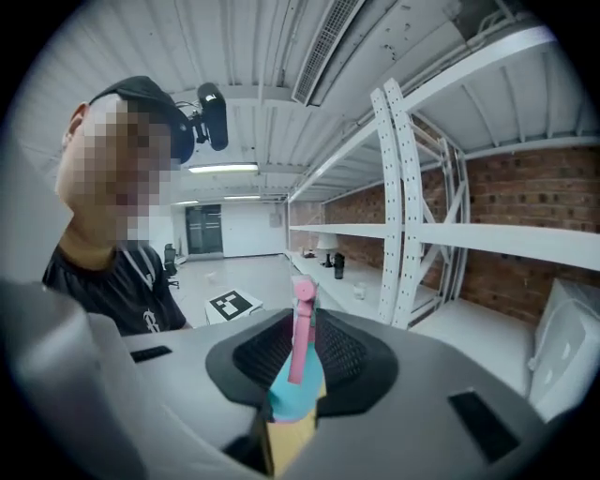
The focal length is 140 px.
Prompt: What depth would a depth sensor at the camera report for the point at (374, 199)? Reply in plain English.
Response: The picture puts the point at (374, 199) at a depth of 1.35 m.

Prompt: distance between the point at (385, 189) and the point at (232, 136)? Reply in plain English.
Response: The actual distance between the point at (385, 189) and the point at (232, 136) is close to 2.47 m.

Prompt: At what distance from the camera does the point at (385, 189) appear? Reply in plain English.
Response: Judging by eye, the point at (385, 189) is 0.45 m from the camera.

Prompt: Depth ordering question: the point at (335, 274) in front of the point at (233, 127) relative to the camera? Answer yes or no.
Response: yes

